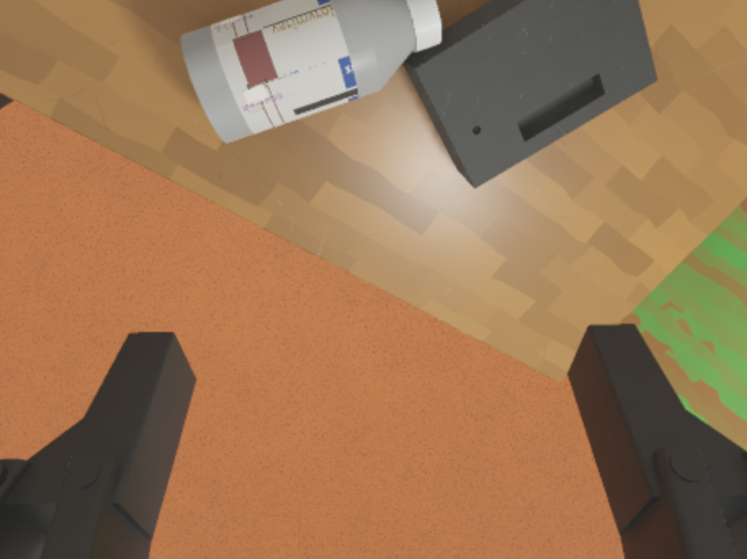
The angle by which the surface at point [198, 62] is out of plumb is 53 deg.
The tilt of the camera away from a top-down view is 35 deg.
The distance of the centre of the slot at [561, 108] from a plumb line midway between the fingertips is 14.4 centimetres.
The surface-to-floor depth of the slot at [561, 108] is 1.0 centimetres.
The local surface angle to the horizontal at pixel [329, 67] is 7 deg.
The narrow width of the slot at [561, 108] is 1.4 centimetres.
